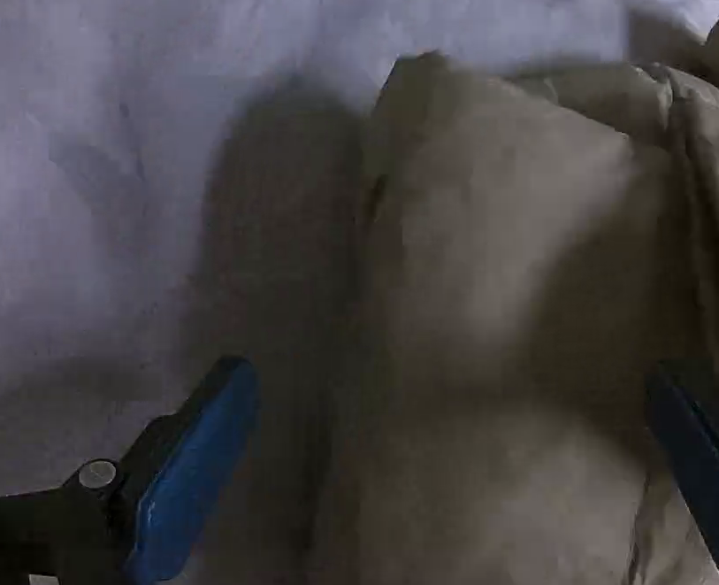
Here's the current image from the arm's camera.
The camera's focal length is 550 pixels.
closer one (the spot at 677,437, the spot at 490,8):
the spot at 677,437
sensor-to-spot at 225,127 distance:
5.7 inches
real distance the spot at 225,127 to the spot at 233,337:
2.3 inches
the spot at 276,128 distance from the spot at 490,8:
4.3 inches
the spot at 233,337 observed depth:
5.4 inches
